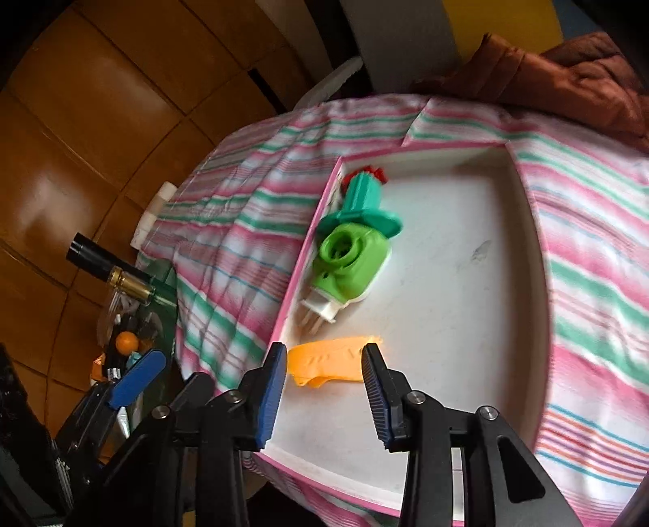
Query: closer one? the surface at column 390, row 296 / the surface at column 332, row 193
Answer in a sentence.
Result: Between the surface at column 332, row 193 and the surface at column 390, row 296, the nearer to the camera turns out to be the surface at column 390, row 296.
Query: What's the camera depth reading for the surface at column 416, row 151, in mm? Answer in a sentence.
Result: The distance from the camera to the surface at column 416, row 151 is 213 millimetres.
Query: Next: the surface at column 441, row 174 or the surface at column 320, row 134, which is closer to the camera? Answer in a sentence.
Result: Between the surface at column 441, row 174 and the surface at column 320, row 134, the one that comes first in depth is the surface at column 441, row 174.
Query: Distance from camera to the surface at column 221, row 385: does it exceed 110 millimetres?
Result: yes
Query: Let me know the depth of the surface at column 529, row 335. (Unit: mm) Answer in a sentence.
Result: From the viewpoint of this photo, the surface at column 529, row 335 is 117 millimetres away.
